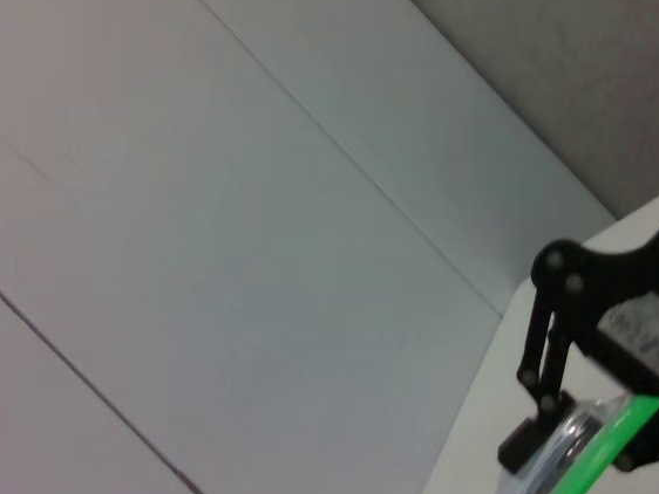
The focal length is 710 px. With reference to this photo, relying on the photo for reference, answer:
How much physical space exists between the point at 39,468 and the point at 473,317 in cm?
46.4

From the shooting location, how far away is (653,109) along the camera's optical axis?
96.5 centimetres

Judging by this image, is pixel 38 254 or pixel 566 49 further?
pixel 566 49

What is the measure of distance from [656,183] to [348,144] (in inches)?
19.74

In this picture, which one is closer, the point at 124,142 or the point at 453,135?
the point at 124,142

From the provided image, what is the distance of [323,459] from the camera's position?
1.787 ft

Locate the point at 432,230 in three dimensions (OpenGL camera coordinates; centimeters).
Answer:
(11.3, 1.9, -78.8)

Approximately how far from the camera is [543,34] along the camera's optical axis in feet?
3.20

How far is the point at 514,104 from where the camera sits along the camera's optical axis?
105.2 cm

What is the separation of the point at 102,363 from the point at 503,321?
0.46 meters

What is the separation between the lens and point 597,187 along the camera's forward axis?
3.505 feet

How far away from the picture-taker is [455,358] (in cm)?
70.3

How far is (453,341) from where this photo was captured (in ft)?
2.35

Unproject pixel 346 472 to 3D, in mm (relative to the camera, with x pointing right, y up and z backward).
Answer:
(13, -173, -551)

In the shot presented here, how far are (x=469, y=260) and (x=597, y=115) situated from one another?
1.162 ft

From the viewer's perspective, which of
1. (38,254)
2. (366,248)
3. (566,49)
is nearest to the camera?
(38,254)

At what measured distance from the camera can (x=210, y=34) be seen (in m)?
0.72

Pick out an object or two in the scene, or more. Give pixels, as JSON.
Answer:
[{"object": "zipper", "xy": [593, 461]}]
